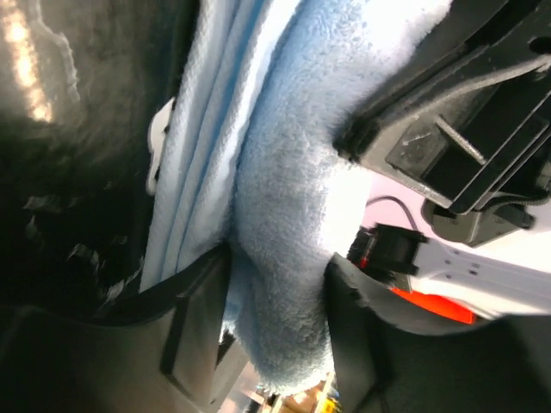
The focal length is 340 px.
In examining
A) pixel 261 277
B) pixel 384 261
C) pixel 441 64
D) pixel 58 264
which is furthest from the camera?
pixel 384 261

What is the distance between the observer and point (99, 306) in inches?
4.07

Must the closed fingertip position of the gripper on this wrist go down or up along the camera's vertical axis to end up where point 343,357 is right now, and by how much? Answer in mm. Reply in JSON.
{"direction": "down", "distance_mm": 29}

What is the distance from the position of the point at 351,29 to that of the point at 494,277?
1.305ft

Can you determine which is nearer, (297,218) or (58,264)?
(58,264)

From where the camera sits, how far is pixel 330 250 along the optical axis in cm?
11.8

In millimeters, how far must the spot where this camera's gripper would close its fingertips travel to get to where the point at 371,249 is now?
348

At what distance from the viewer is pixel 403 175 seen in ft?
0.379

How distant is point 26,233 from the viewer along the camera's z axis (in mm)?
69

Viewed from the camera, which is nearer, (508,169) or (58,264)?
(58,264)

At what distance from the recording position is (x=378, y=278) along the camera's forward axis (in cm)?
46.5

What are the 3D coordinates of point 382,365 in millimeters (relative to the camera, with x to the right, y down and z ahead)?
(22, 32, 69)

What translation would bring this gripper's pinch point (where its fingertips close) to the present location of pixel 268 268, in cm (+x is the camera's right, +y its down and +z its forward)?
(-0.1, 0.1, -3.2)

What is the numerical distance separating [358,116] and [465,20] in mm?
63

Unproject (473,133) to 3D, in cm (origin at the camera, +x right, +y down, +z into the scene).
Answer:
(8.3, -3.2, 14.0)

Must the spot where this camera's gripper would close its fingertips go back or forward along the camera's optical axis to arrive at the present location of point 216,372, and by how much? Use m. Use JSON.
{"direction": "forward", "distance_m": 0.145}

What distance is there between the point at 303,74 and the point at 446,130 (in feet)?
0.192

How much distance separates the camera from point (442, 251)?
423mm

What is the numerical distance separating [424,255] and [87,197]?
1.400 ft

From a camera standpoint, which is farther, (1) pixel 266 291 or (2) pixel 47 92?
(1) pixel 266 291

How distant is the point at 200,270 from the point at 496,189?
137 millimetres

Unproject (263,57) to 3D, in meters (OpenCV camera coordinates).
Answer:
(-0.004, -0.042, 0.093)

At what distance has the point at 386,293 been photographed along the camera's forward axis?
0.292 ft

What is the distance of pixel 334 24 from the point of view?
0.091 m

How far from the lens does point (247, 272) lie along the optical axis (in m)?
0.130

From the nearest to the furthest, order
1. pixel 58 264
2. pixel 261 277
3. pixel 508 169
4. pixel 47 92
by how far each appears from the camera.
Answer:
pixel 47 92 → pixel 58 264 → pixel 261 277 → pixel 508 169
